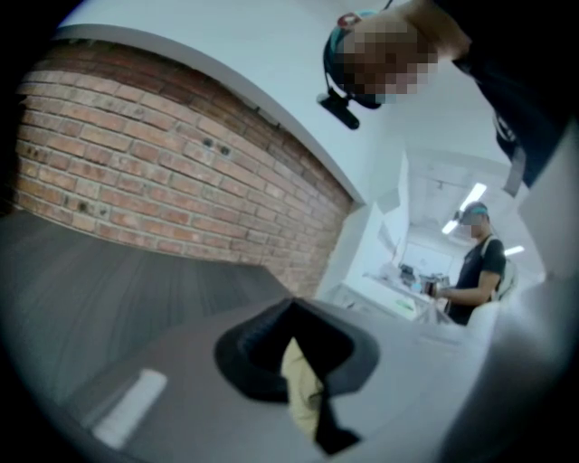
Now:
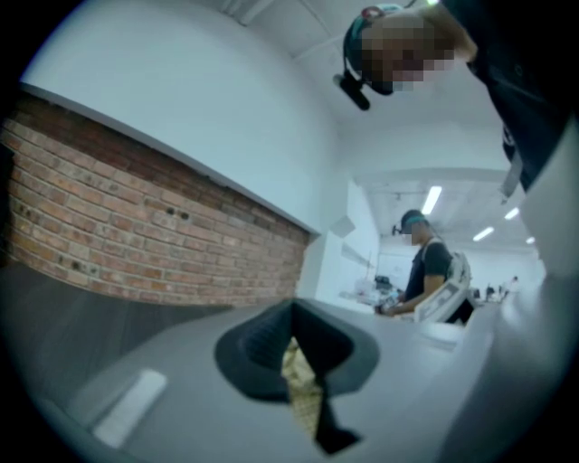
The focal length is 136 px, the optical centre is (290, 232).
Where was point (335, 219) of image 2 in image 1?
[384, 189]
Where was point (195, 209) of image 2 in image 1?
[238, 145]
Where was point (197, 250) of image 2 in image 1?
[235, 195]
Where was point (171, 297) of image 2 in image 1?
[197, 248]
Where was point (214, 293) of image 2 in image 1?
[248, 250]
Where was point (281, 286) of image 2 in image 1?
[316, 253]
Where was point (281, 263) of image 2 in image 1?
[321, 228]
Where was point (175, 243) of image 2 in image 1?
[209, 182]
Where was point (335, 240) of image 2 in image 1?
[377, 215]
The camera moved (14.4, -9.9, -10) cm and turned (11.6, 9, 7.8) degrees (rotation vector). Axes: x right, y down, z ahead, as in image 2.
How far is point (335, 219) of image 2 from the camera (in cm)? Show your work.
Match in image 1: (384, 189)
Lens distortion: too large to triangulate
Depth by eye ~ 119.1 cm
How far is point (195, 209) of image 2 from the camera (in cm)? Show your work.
Match in image 1: (238, 145)
Lens distortion: too large to triangulate
Depth by eye ~ 57.3 cm
